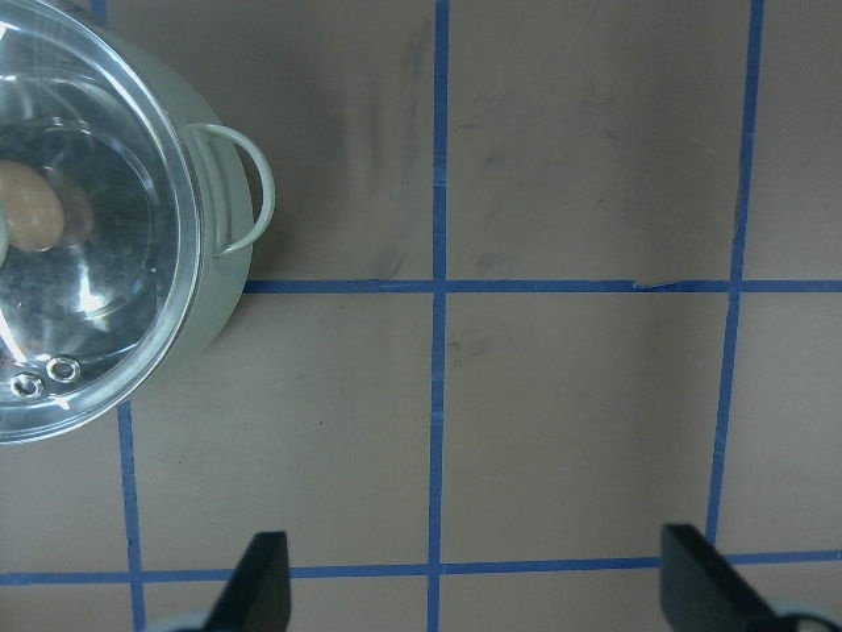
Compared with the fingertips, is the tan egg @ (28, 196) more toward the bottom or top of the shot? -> Top.
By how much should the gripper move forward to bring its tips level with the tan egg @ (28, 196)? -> Approx. 215 millimeters.
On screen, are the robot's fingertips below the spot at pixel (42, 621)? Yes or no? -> No.
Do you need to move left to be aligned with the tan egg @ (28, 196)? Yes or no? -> yes
